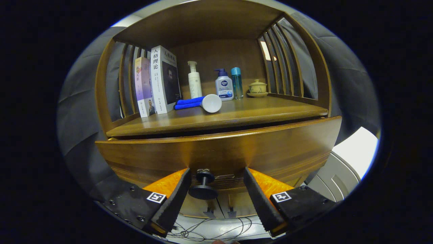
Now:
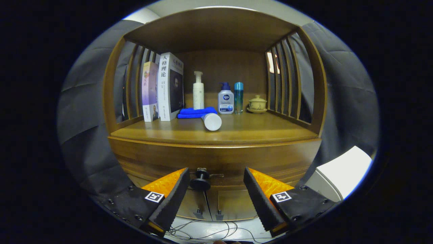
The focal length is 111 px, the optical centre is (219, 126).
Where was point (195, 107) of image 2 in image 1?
[192, 97]
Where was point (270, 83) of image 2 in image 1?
[268, 67]
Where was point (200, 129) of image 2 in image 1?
[200, 114]
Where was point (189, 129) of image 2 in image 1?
[188, 116]
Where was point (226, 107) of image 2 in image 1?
[225, 93]
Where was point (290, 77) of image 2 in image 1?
[287, 58]
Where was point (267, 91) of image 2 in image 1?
[265, 75]
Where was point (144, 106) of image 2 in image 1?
[139, 101]
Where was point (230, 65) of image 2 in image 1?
[224, 53]
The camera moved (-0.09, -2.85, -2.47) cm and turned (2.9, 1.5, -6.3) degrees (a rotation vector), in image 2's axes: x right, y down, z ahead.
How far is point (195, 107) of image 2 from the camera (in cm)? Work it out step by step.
In image 1: (192, 97)
Lens distortion: too large to triangulate
Estimated depth: about 41.0 cm
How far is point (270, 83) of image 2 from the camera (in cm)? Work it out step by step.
In image 1: (268, 67)
Lens distortion: too large to triangulate
Estimated depth: about 43.8 cm
